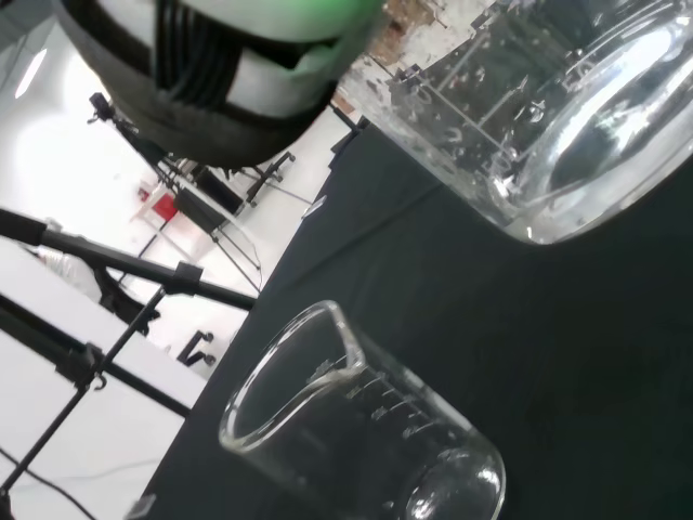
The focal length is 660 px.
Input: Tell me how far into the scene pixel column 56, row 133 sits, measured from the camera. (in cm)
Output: I'd say 392.4 cm.
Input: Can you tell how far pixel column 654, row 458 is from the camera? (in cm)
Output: It's roughly 22.0 cm from the lens.
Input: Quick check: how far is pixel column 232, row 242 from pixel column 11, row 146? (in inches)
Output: ~57.8 in
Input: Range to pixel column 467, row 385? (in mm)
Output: About 327 mm from the camera.
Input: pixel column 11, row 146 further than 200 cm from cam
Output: yes
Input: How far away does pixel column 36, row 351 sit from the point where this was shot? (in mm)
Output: About 868 mm from the camera.
